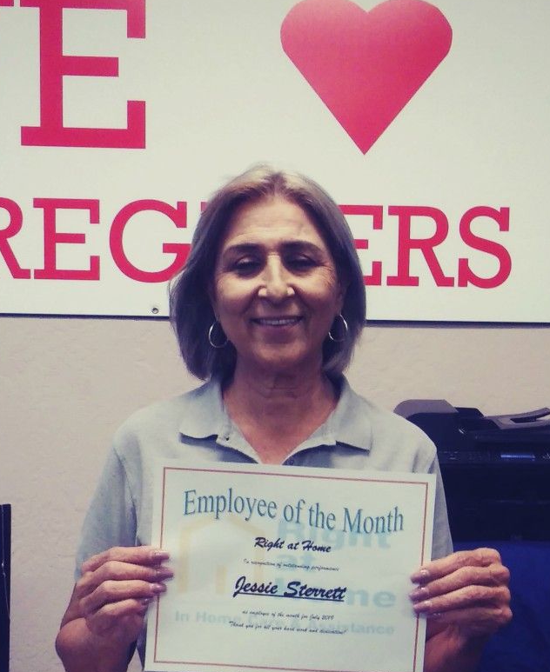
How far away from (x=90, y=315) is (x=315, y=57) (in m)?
0.81

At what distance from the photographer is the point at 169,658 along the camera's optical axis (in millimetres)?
804

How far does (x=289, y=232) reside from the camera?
0.92 metres

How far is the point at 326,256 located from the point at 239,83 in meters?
0.84

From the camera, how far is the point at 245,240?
0.92m

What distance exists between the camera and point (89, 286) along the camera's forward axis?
163 centimetres

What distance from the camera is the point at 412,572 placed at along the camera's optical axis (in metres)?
0.81

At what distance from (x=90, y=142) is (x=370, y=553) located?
1.20 m

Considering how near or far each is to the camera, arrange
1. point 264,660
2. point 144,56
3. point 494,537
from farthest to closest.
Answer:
point 144,56, point 494,537, point 264,660

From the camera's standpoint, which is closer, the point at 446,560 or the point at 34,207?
the point at 446,560

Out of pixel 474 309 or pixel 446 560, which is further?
pixel 474 309

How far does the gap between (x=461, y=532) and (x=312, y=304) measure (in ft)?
2.31

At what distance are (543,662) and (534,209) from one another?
1.04 meters

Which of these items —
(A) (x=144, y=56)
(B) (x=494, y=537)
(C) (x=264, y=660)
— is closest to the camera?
(C) (x=264, y=660)

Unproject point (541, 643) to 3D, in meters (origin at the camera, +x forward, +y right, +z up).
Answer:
(1.01, 0.41, -0.47)

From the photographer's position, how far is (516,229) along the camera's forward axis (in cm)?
163

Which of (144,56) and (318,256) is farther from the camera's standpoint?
(144,56)

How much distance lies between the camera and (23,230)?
1.62 meters

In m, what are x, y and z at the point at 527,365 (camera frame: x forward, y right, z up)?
(1.66, 0.63, -0.07)

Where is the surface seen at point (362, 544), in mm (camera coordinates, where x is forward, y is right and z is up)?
(814, 107, -255)

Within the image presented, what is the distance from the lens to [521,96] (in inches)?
63.8

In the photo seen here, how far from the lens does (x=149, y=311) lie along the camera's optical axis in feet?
5.37

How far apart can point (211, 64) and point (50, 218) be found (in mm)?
526
